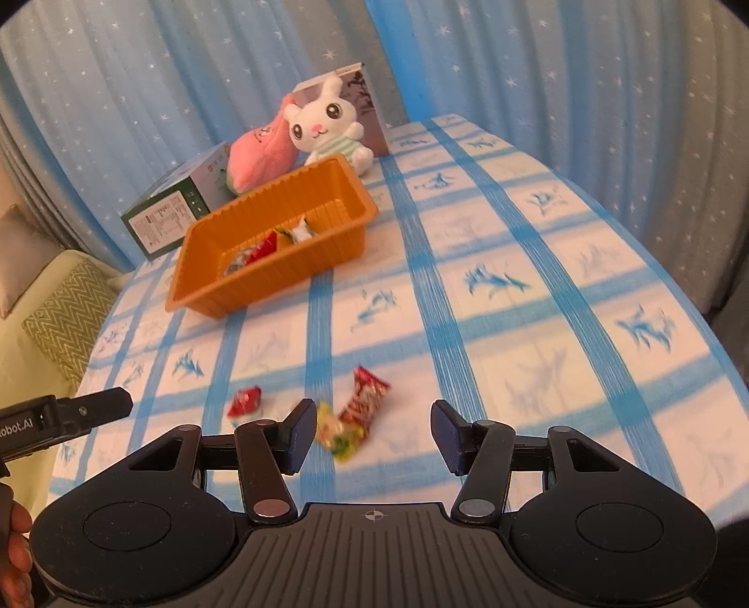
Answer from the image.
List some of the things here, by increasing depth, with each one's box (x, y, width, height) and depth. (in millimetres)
yellow candy wrapper: [316, 402, 50, 60]; 246 mm
red candy wrapper: [338, 366, 52, 73]; 259 mm
red candy wrapper: [227, 386, 34, 32]; 290 mm
red candy wrapper: [249, 231, 29, 32]; 414 mm
red candy wrapper: [224, 247, 32, 29]; 450 mm
white bunny plush toy: [284, 76, 90, 99]; 501 mm
orange plastic basket: [166, 154, 213, 164]; 506 mm
green cardboard box: [121, 142, 114, 118]; 594 mm
pink plush toy: [227, 94, 71, 101]; 596 mm

